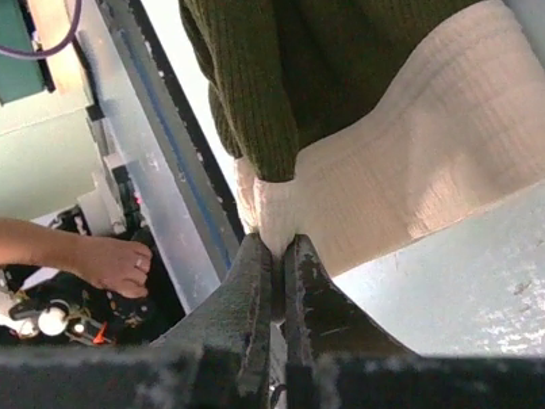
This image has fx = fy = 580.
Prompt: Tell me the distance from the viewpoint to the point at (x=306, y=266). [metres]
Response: 0.117 metres

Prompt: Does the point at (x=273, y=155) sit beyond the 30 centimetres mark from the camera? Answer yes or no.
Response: No

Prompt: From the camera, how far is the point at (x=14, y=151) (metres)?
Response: 1.892 metres

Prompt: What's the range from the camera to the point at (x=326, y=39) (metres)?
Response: 0.142 metres

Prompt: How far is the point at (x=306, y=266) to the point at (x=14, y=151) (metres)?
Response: 1.974 metres

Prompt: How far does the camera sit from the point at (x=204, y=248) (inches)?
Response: 21.6 inches

